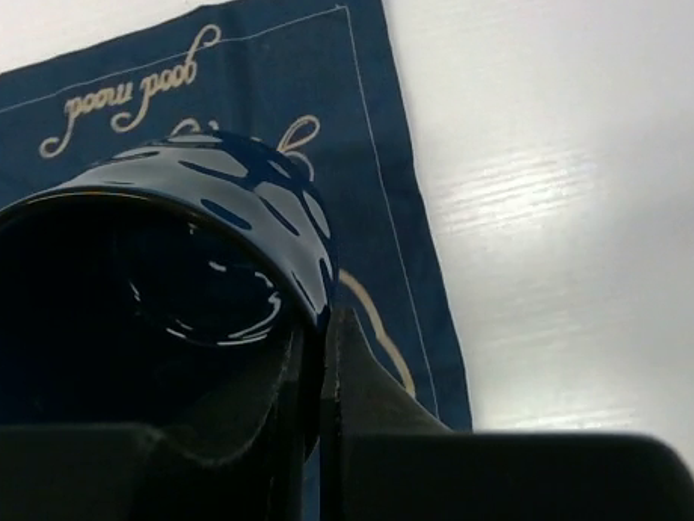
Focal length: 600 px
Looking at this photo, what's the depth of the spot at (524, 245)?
About 300 millimetres.
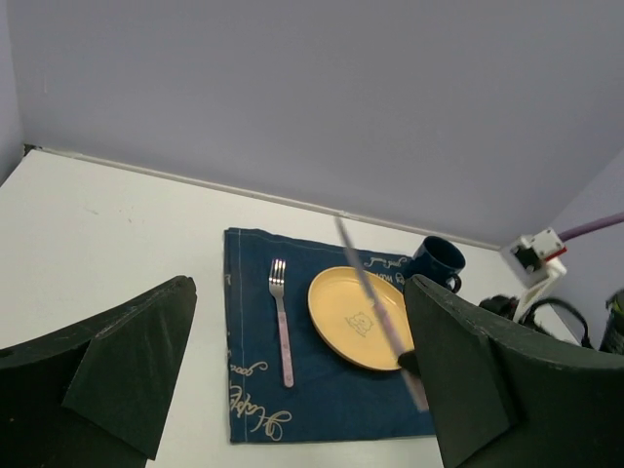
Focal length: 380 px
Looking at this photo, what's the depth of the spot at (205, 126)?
About 694 millimetres.
